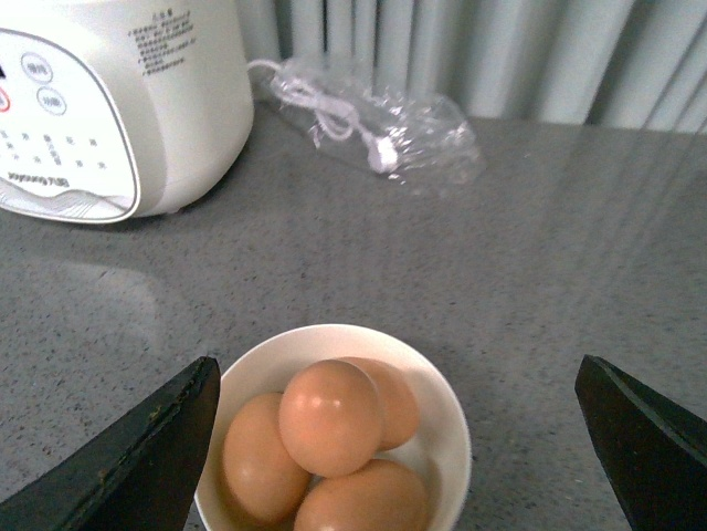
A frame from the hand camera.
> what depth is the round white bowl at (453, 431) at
Approximately 7.6 inches.
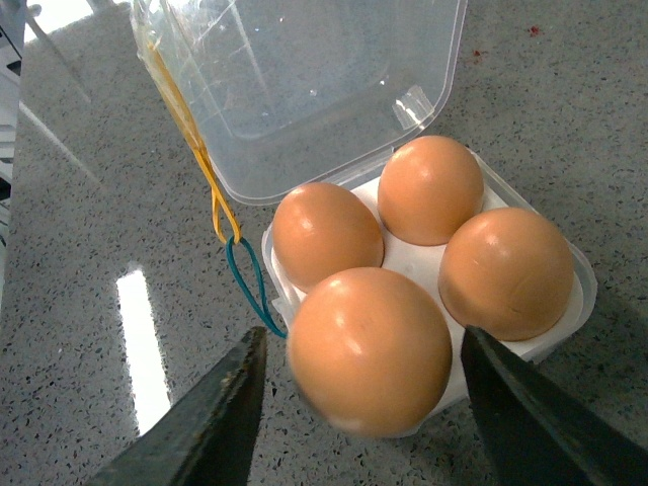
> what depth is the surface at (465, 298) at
Approximately 4.9 inches.
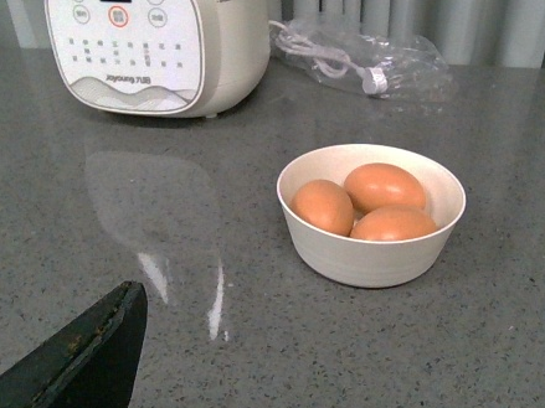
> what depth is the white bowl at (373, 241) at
Approximately 10.5 inches.
